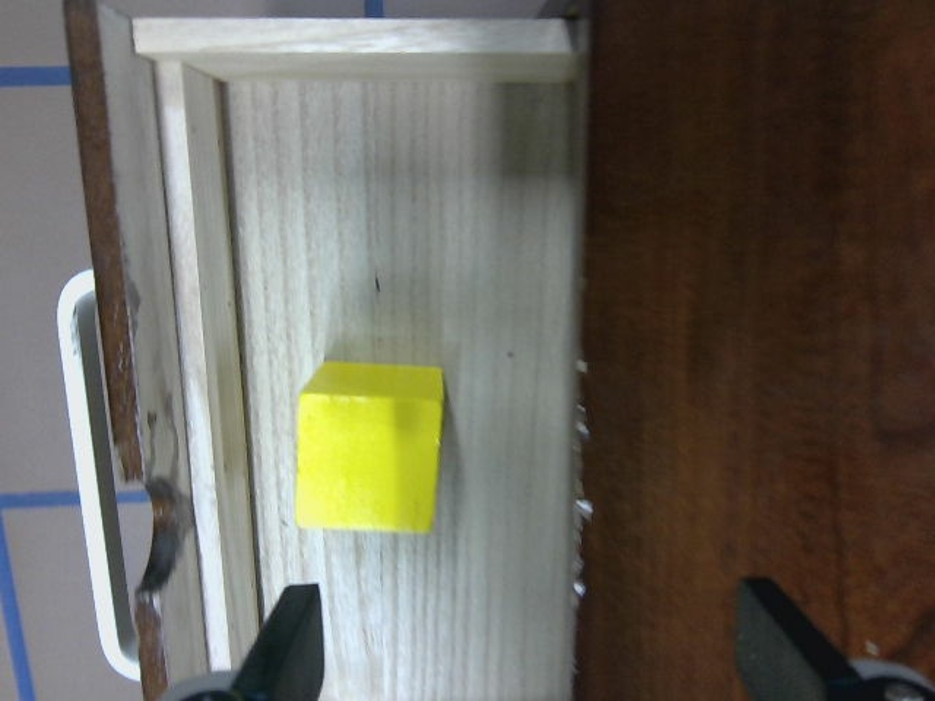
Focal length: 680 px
### Along the approach direction, how far is the silver bent metal handle past the fingertips?
A. 0.09 m
B. 0.06 m
A

### The silver bent metal handle: does the gripper go up or down in its camera picture to point straight at it?
A. up
B. down
A

### Which way should I jog the tool to line it up with the silver bent metal handle, left or right?
A. right
B. left
B

